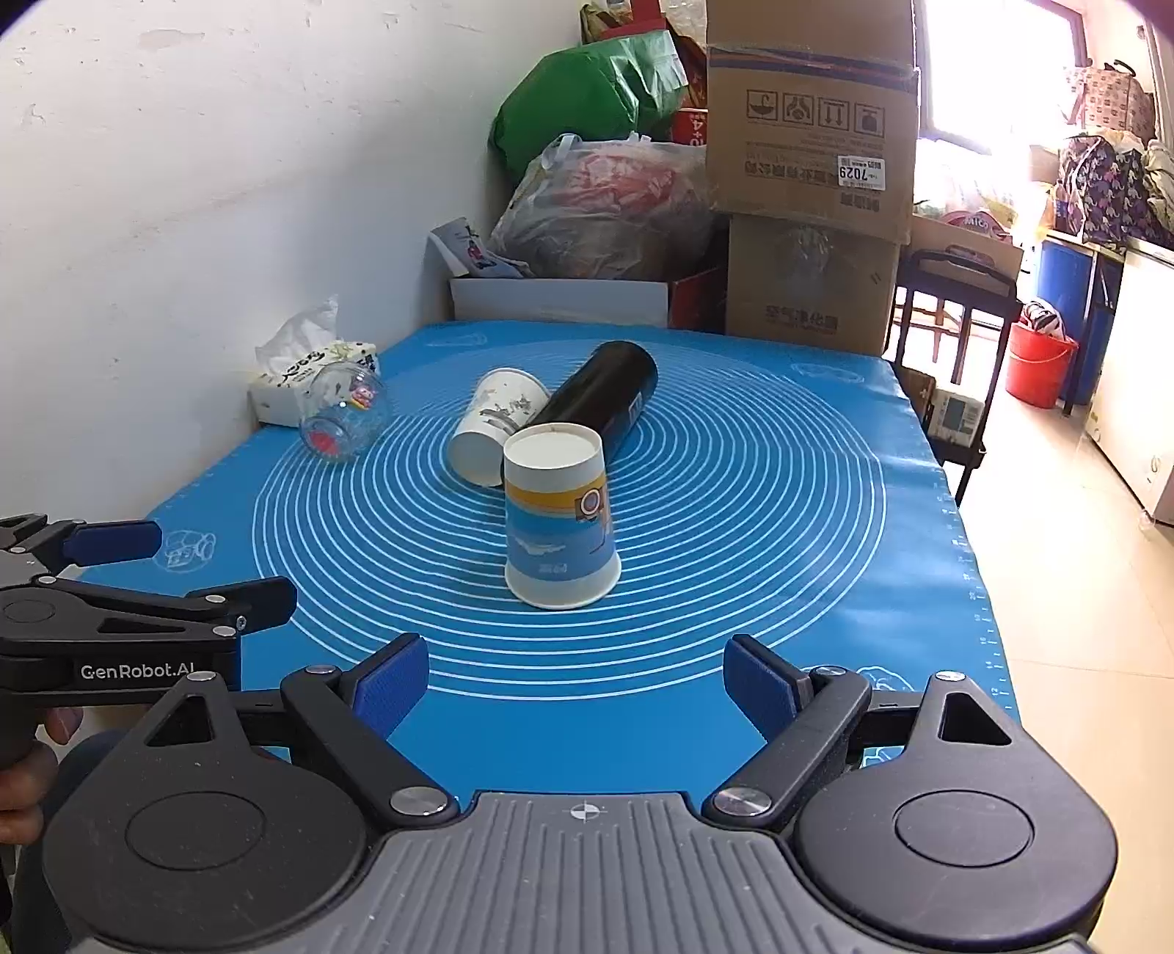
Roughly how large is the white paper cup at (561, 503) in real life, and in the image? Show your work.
Real size ≈ 10.0 cm
Edges: (561, 422), (563, 608)
Apparent size = √((563 − 561)² + (608 − 422)²) = 186 px
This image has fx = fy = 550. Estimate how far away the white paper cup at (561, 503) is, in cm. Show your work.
Distance from the camera = focal length × real size / apparent size = 550 × 10.0 / 186 = 29.6 cm
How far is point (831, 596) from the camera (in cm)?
29.3
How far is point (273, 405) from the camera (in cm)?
50.6
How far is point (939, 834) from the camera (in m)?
0.045
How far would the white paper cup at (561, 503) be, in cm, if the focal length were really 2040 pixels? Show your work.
Distance from the camera = focal length × real size / apparent size = 2040 × 10.0 / 186 = 109.7 cm
